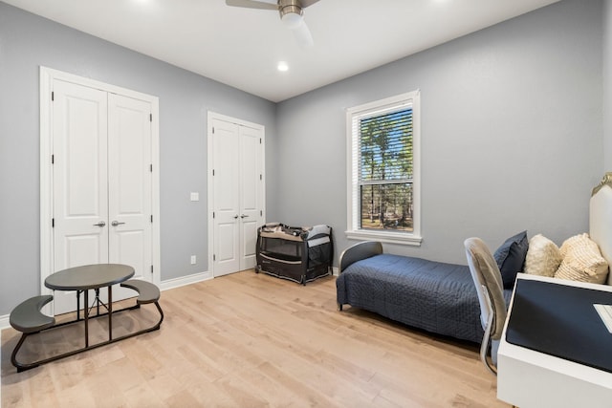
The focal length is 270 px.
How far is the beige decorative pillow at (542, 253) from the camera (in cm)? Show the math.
Edge pixels: (541, 234), (532, 275)
Actual span ~ 31.7 cm
Span in pixels = sqrt((541 - 532)**2 + (275 - 234)**2) = 42 px
Depth = focal length * actual span / span in pixels = 270 * 31.7 / 42 = 203.8 cm
